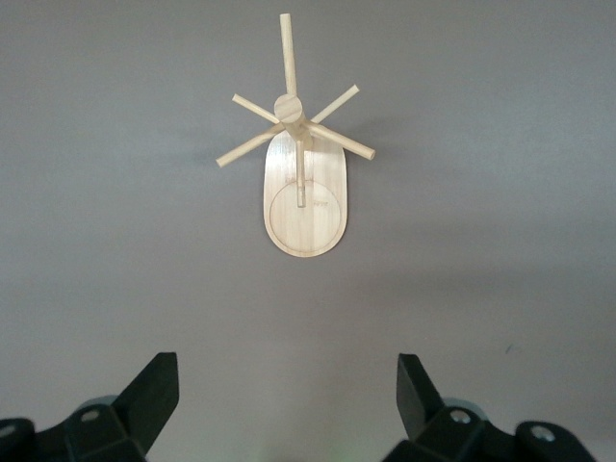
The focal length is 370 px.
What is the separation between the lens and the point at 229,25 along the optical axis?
1.936ft

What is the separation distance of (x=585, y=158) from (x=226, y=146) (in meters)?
0.585

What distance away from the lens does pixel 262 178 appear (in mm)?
622

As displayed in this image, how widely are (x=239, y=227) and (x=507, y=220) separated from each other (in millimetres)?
450

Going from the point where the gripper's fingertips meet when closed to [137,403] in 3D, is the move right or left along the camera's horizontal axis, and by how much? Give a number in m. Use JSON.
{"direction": "left", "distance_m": 0.044}

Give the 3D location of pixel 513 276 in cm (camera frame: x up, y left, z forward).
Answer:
(-7.0, -34.4, 62.9)

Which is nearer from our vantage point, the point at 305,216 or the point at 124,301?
the point at 305,216

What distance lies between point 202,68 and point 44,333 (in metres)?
0.548

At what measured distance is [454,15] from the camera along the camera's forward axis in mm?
577

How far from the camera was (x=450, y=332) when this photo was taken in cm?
64.6

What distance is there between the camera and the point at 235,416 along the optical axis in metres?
0.681

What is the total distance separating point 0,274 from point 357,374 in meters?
0.660

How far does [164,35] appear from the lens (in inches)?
23.42

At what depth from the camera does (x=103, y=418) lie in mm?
103

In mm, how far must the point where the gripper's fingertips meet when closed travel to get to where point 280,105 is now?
238

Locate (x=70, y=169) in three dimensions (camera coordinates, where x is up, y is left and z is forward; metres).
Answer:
(0.111, 0.409, 0.630)

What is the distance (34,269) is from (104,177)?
0.697 ft

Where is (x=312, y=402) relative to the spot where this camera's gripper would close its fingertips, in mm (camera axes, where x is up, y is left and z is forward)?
(-241, -13, 507)

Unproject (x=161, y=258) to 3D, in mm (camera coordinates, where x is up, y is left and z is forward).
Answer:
(-40, 260, 645)

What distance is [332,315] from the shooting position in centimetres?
64.9

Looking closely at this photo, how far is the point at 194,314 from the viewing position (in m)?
0.657

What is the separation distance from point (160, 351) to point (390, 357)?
41.1 centimetres

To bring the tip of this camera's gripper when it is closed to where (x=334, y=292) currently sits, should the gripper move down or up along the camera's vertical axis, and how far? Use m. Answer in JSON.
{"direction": "down", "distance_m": 0.036}

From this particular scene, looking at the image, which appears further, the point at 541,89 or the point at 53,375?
the point at 53,375
